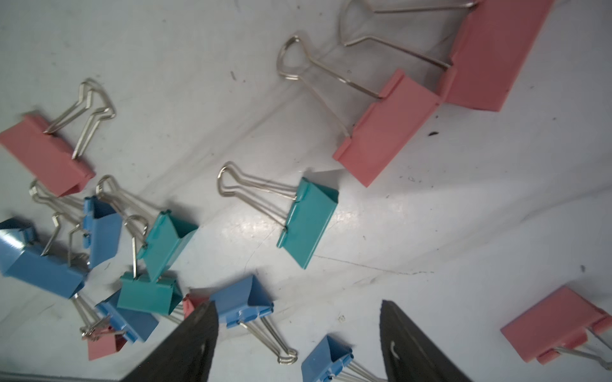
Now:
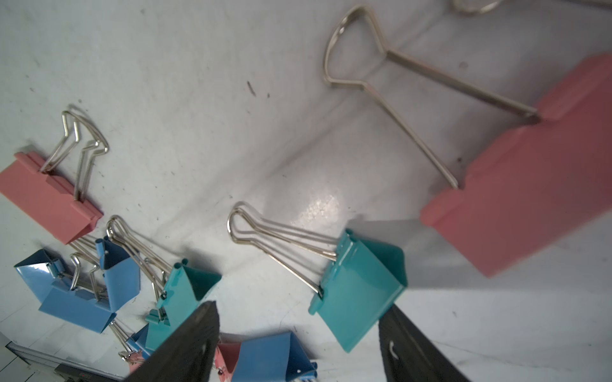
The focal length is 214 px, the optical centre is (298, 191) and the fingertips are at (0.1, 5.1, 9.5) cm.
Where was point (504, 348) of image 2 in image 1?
[396, 261]
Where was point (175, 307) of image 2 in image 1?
[154, 256]
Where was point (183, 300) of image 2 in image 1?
[163, 248]
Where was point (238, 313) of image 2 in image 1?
[210, 263]
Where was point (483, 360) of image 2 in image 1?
[385, 275]
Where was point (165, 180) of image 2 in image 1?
[161, 142]
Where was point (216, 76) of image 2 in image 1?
[210, 66]
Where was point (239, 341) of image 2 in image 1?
[208, 294]
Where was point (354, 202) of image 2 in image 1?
[299, 156]
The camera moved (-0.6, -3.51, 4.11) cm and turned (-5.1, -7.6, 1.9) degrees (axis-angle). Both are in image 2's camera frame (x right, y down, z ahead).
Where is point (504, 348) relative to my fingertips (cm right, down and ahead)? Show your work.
Match in image 1: (396, 261)
Lens distortion: small
Without the rotation = (396, 261) rotated by (5.1, 7.6, -1.9) degrees = (432, 241)
Disparity in y = 241 − 348 = -107 px
Pixels from centre = 241 − 191 = 50 px
Depth = (focal length × move down − pixels from centre × move ahead) / disparity = (214 × (-3.51) − 50 × 4.11) / (-107) = (-751.14 − 205.5) / (-107) = -956.64 / (-107) = 8.9 cm
Right of the camera ≈ 8.7 cm
Down from the camera ≈ 6.2 cm
Offset = (right, down, depth) − fingertips = (8.7, 6.2, 8.9) − (0.1, 5.1, 9.5) = (8.6, 1.1, -0.6) cm
Between the fingers? no
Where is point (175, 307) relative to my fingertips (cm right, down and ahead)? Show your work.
Match in image 1: (154, 256)
Lens distortion: small
Without the rotation = (154, 256) rotated by (5.1, 7.6, -1.9) degrees = (196, 236)
Disparity in y = 236 − 307 = -71 px
Pixels from centre = 236 − 191 = 45 px
Depth = (focal length × move down − pixels from centre × move ahead) / disparity = (214 × (-3.51) − 45 × 4.11) / (-71) = (-751.14 − 184.95) / (-71) = -936.09 / (-71) = 13.2 cm
Right of the camera ≈ -7.6 cm
Down from the camera ≈ 6.7 cm
Offset = (right, down, depth) − fingertips = (-7.6, 6.7, 13.2) − (0.1, 5.1, 9.5) = (-7.7, 1.6, 3.7) cm
Between the fingers? no
